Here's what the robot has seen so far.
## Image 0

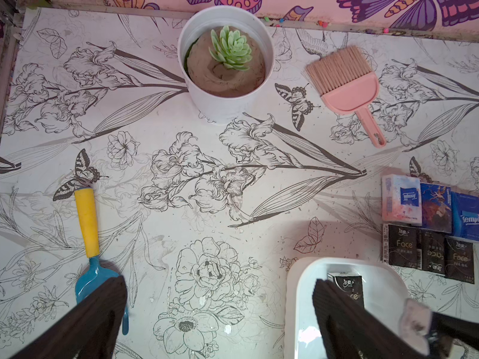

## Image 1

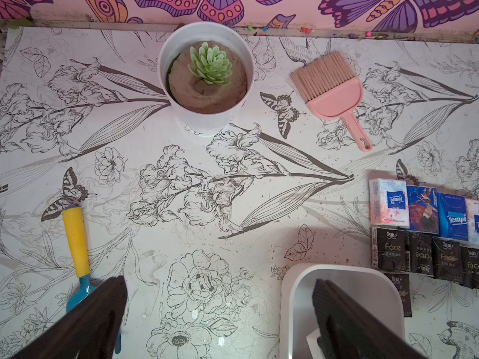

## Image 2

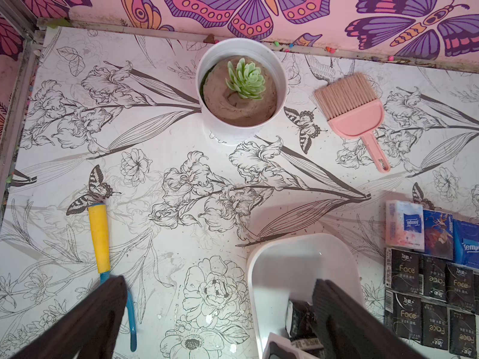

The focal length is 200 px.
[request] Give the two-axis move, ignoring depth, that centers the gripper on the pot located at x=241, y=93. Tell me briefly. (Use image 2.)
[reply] 26 mm to the right and 58 mm up should do it.
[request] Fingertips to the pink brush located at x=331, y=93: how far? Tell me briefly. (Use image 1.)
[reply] Roughly 417 mm.
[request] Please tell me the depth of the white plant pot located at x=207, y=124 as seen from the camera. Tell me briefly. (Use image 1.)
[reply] About 294 mm from the camera.
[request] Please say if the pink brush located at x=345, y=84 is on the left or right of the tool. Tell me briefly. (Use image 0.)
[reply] Right, judging by the image.
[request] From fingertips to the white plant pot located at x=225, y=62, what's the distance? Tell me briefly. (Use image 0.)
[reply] Around 252 mm, I'd say.
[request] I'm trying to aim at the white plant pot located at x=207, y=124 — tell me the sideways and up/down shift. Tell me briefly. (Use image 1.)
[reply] Correction is 23 mm to the left and 19 mm up.
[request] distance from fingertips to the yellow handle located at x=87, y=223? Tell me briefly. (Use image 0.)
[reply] That's about 301 mm.
